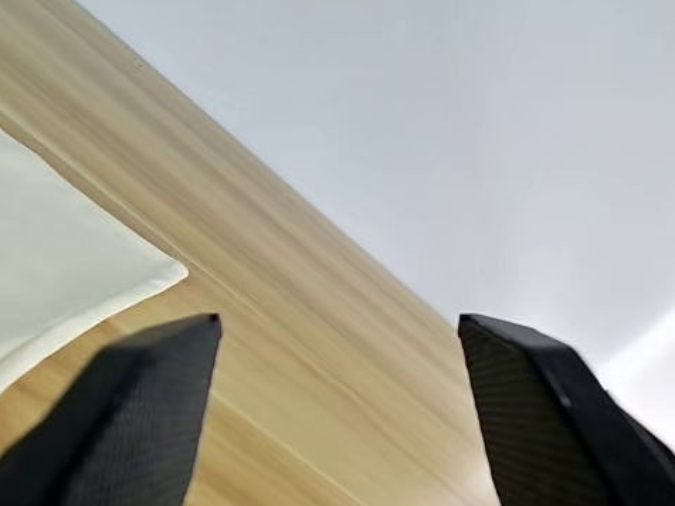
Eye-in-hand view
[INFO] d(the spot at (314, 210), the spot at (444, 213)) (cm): 19.3
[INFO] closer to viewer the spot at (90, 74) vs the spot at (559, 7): spot at (90, 74)
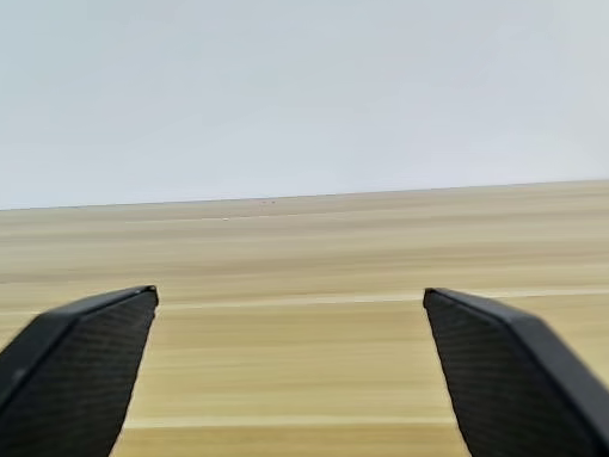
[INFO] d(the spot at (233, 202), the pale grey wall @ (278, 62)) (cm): 21.1
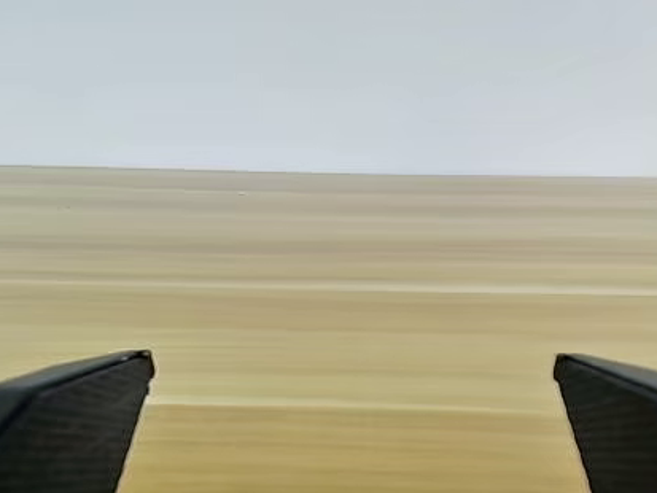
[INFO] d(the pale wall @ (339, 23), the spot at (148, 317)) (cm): 39.9
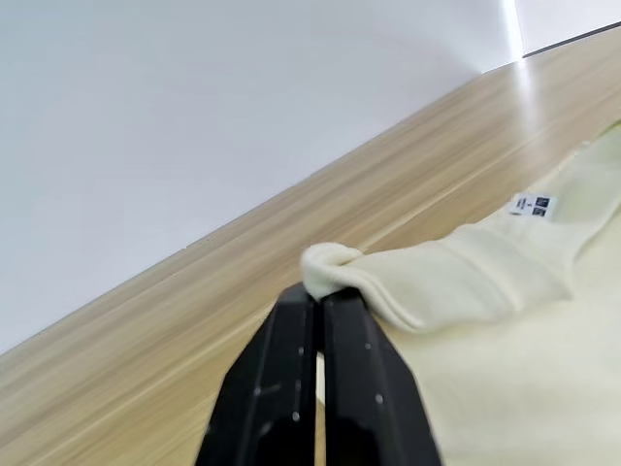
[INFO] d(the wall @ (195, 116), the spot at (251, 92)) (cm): 10.7
